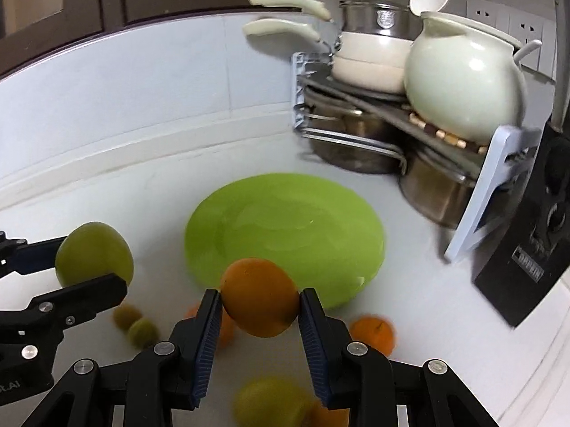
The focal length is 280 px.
Is the green plate seen at [306, 223] down or up from the small orange seen at [259, 294] as it appears in the image?
Answer:
Up
Tell me whether the green plate seen at [306, 223] has to head closer to the camera or farther from the camera to reach the small orange seen at [259, 294].
Answer:
Closer
Is the measured width of the small orange seen at [259, 294] below 2.3 inches? Return a boolean.
Answer:
True
